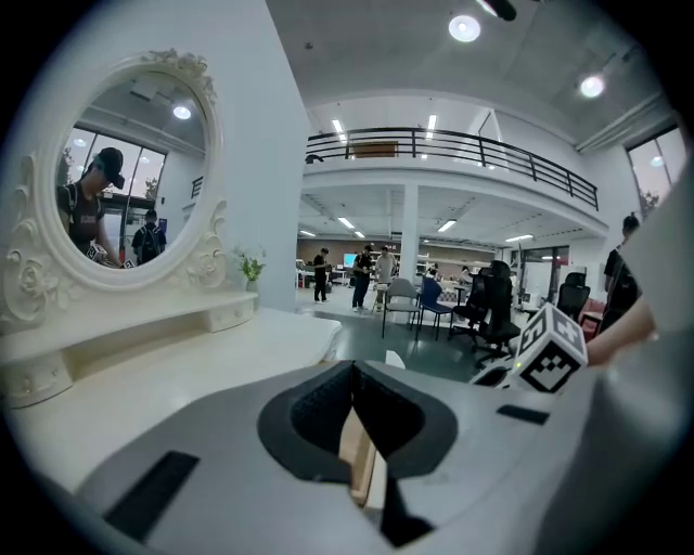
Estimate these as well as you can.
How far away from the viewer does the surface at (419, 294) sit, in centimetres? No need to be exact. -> 236
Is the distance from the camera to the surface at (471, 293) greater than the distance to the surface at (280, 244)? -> Yep
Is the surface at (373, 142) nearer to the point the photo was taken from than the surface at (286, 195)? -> Nope
